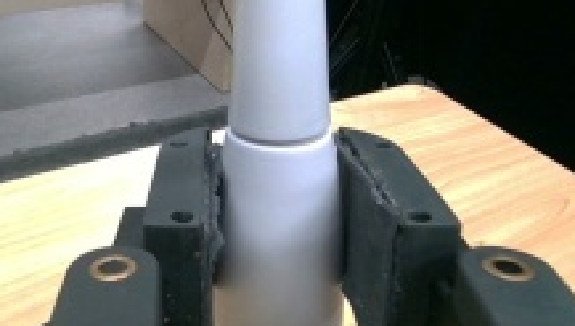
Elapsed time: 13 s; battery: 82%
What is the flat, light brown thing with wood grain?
It looks like a wooden tabletop.

Tell me which of the point at (319,284) and the point at (533,271) sits nearer to the lens.
point at (533,271)

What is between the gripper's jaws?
A pale, bottle-like object is between the jaws.

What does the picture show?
A dark robot gripper has its two padded jaws on either side of a smooth, pale bottle-like object, with a light wooden surface behind it.

Determine the distance from the point at (261,306) to the point at (276,213). Report lengths in inches. Just the number.
0.6

What is the direct line distance between the point at (83,274) and the point at (319,284)? Report lengths in inches. Just the number.
1.7

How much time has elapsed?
13 seconds have elapsed.

